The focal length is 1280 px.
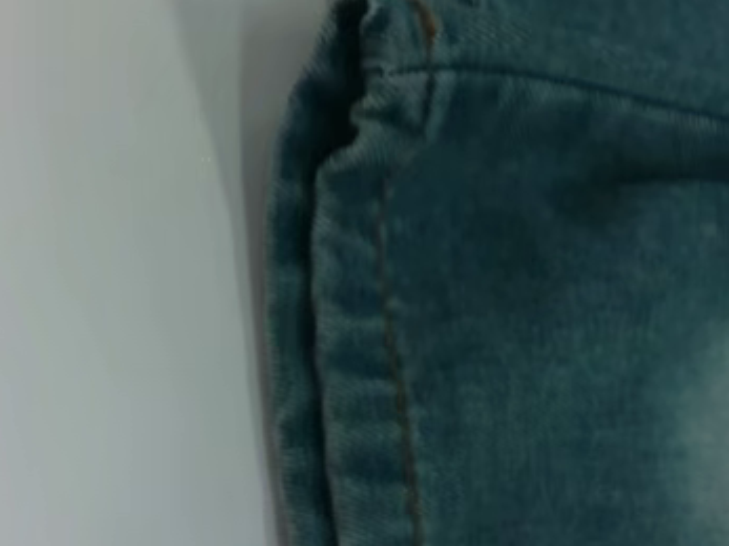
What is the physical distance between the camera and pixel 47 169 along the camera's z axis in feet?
0.622

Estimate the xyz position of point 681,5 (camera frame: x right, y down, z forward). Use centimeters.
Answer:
(6.9, -5.8, 29.5)

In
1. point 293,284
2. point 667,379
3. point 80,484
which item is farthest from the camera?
point 667,379

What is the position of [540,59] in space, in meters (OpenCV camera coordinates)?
(0.030, -0.037, 0.229)

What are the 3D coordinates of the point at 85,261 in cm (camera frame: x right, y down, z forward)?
(-4.2, -0.2, 18.9)

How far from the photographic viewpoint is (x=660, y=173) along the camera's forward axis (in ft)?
0.825

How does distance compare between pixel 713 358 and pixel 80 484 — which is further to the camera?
pixel 713 358

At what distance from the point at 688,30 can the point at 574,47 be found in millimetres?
72

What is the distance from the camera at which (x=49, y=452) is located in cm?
17.6

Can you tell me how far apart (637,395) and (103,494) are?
0.107m

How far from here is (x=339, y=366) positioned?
0.207 meters

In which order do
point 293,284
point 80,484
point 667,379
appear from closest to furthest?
1. point 80,484
2. point 293,284
3. point 667,379

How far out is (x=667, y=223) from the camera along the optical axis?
24.8cm

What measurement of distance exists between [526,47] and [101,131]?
0.076m

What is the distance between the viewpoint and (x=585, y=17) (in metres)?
0.272

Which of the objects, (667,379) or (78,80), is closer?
(78,80)

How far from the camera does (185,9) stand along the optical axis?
0.215m

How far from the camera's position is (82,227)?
0.190 m

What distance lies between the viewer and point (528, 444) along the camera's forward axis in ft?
0.733

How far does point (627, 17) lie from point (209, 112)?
0.110 metres

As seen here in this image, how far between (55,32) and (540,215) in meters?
0.092
